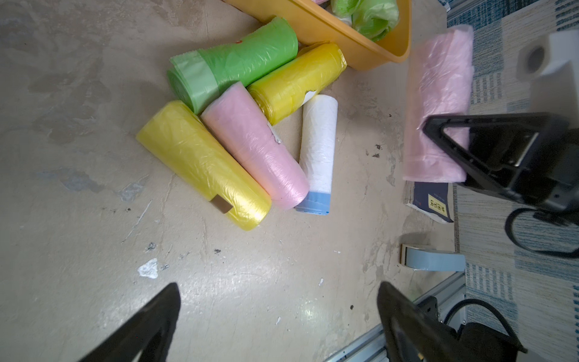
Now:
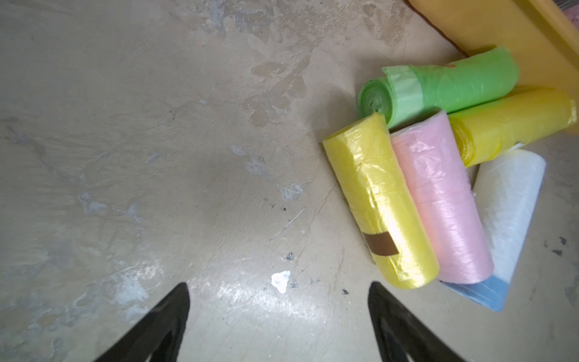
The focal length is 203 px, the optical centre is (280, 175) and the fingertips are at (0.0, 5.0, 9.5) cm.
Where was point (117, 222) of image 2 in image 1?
out of view
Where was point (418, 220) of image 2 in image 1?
[245, 174]
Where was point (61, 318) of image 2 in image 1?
out of view
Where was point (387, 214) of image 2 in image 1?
[213, 180]
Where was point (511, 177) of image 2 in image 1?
[316, 117]
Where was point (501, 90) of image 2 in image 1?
[287, 53]
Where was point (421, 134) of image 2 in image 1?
[222, 108]
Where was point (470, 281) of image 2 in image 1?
[297, 202]
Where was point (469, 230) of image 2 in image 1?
[284, 168]
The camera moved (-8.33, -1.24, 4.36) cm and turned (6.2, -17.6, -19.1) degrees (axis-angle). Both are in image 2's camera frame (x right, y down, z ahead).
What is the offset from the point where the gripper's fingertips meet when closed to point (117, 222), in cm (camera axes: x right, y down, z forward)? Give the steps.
Same point in image 1: out of view, so can't triangulate
Depth: about 13.5 cm
Right of the camera: about -10.8 cm
Down from the camera: about 2.9 cm
Offset = (right, down, depth) - fingertips = (-10.8, 2.9, 13.5) - (0.0, 5.0, 9.5) = (-10.8, -2.1, 4.0) cm
Is that point where the fingertips would close? no
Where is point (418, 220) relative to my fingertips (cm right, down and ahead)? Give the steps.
Same point in image 1: (245, 174)
Lens distortion: small
With the camera's turn undone = (245, 174) rotated by (-6.2, 17.6, 19.1) degrees = (305, 195)
Shift in x = 305 - 418 = -113 px
Pixels from centre = 305 - 280 = 25 px
Depth = (focal length * move right - pixels from centre * move ahead) / shift = (203 * (-8.33) - 25 * 4.36) / (-113) = (-1690.99 - 109) / (-113) = -1799.99 / (-113) = 15.9 cm
Right of the camera: about 10.9 cm
Down from the camera: about 3.3 cm
Offset = (right, down, depth) - fingertips = (10.9, 3.3, 15.9) - (0.0, 5.0, 9.5) = (10.9, -1.7, 6.4) cm
Is that point where the fingertips would close? no
